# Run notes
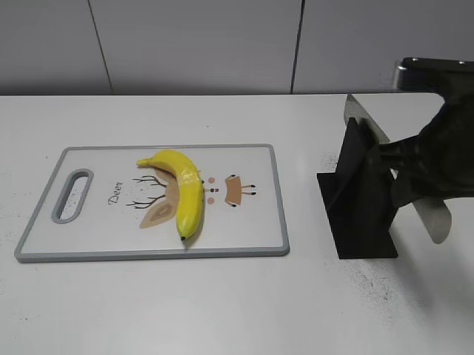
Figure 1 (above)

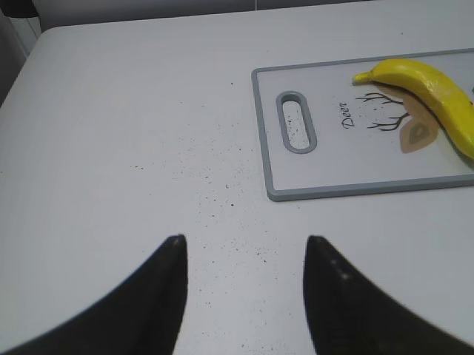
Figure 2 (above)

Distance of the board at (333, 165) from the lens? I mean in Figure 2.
Its depth is about 40.1 centimetres.
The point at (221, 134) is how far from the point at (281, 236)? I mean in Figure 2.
About 15.8 centimetres.
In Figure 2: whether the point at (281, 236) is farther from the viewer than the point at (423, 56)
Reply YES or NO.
NO.
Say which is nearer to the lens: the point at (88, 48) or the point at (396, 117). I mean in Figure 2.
The point at (396, 117).
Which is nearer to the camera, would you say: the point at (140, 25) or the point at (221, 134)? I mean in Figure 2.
the point at (221, 134)
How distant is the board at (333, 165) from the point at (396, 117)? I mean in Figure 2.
Roughly 10.8 centimetres in a straight line.
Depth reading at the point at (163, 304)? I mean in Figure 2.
The point at (163, 304) sits about 9.2 centimetres away.
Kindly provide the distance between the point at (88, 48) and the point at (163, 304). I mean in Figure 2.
approx 59.4 centimetres
